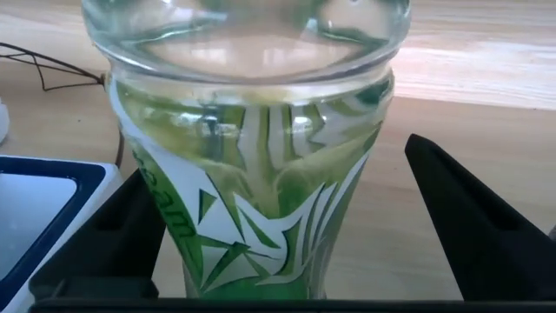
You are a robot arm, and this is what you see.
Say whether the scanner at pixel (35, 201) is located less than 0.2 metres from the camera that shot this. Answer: Yep.
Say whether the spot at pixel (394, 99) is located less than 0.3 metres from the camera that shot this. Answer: Nope.
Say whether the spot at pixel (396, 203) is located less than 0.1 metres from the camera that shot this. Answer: Nope.
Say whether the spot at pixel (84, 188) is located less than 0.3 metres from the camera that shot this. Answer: Yep.
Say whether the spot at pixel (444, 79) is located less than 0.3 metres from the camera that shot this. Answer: Nope.
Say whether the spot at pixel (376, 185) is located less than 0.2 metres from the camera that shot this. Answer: Nope.
